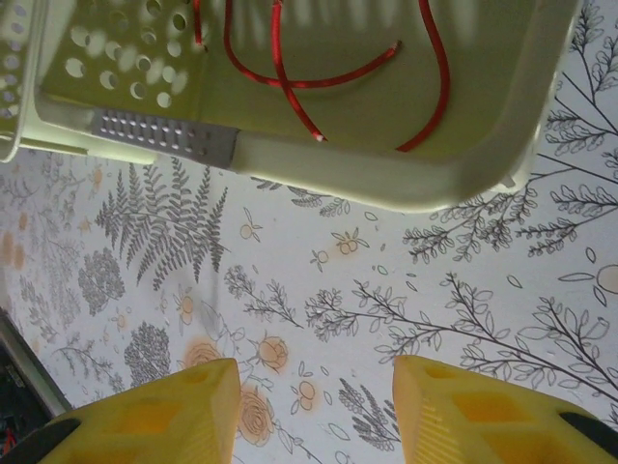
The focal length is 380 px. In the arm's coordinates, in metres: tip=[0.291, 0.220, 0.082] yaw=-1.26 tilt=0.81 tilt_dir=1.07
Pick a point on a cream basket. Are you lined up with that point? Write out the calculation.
Cream basket: pixel (319, 159)
Spot straight below the gripper: (417, 336)
Offset right in the image ~ 0.012 m, after correcting for the viewing angle (in raw pixels, the point is left of the landing spot)
Offset up in the image ~ 0.049 m
Image right, in the arm's axes = (cos(yaw), sin(yaw)) = (cos(-1.26), sin(-1.26)) = (0.306, -0.952)
Image up, in the arm's axes = (-sin(yaw), cos(yaw)) = (0.952, 0.306)
Move = offset right * image right + offset up * image up = 0.012 * (0.306, -0.952) + 0.049 * (0.952, 0.306) = (0.050, 0.004) m
Target = tip + move = (0.291, 0.220) + (0.050, 0.004) = (0.341, 0.224) m
Distance to move = sqrt(0.050**2 + 0.004**2) = 0.050 m
Lined up (within 0.02 m)? 0.050 >= 0.02, so no
